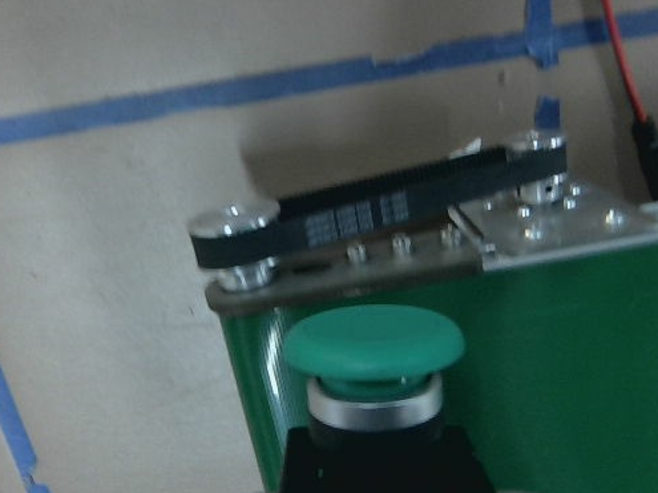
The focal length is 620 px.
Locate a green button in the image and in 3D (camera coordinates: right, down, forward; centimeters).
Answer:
(375, 346), at (1.1, 2.3, 14.1)

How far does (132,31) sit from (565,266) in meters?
0.165

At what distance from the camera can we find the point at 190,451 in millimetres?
280

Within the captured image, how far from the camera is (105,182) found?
9.27 inches

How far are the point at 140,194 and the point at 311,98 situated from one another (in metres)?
0.076

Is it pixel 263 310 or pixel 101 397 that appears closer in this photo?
pixel 263 310

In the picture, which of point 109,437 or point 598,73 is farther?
point 109,437

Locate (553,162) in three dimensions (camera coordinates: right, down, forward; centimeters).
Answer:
(7.3, -2.7, 20.0)

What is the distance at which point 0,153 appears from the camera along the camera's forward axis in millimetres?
229

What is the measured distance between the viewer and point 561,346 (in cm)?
18.8

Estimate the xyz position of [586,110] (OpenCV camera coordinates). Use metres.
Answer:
(0.099, -0.052, 0.237)

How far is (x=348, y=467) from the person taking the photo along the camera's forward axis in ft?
0.456

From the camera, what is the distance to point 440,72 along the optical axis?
0.750 ft

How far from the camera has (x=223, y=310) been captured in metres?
0.181

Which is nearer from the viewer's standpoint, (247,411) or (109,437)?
(247,411)

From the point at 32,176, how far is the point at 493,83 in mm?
177

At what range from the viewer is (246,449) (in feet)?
0.925

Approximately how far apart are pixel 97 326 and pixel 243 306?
0.106 m
